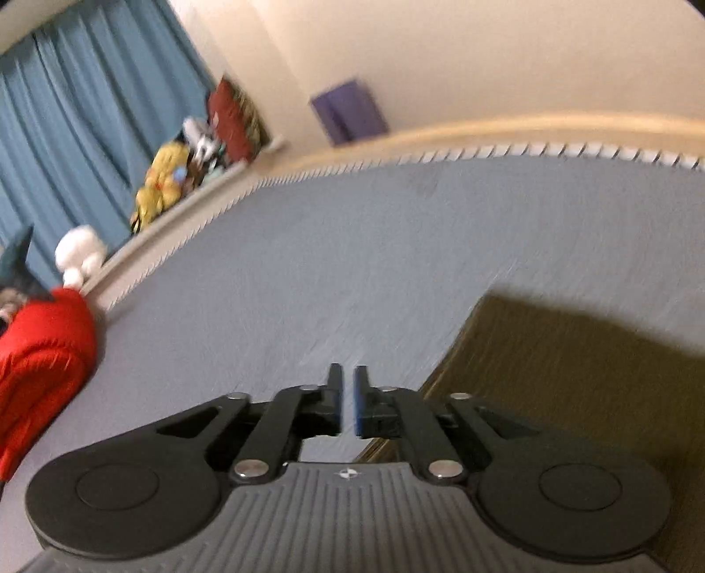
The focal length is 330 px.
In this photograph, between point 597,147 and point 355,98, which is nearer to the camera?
point 597,147

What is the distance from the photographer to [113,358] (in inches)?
25.30

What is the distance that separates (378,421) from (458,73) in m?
1.054

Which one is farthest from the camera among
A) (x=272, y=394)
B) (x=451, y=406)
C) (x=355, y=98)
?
(x=355, y=98)

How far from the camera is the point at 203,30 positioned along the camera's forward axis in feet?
3.286

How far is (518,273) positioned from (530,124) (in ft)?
1.215

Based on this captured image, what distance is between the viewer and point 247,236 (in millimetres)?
802

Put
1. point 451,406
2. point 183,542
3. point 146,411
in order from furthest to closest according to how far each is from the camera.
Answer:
1. point 146,411
2. point 451,406
3. point 183,542

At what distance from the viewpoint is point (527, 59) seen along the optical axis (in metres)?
0.610

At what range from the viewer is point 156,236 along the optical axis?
1149mm

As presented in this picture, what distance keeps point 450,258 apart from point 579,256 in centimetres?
14.5

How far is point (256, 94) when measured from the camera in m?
1.201

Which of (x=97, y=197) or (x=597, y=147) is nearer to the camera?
(x=597, y=147)

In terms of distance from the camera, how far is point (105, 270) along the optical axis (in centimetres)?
103.8

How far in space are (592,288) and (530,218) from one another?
143 millimetres

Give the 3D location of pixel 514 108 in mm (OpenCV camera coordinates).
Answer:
(479, -544, 749)

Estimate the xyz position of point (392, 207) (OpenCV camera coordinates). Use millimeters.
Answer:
(73, -149, 535)

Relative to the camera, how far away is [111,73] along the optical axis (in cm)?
123.9

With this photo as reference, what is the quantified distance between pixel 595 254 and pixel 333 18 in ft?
4.003

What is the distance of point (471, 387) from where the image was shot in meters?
0.201

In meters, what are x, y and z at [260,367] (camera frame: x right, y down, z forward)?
(-0.102, 0.081, 0.364)

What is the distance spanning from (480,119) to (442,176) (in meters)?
0.519

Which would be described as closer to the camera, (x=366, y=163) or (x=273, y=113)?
(x=366, y=163)
